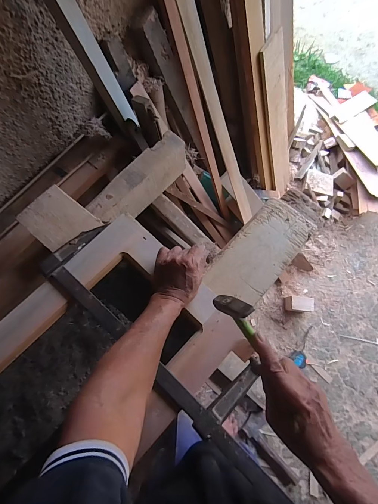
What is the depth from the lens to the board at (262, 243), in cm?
65.5
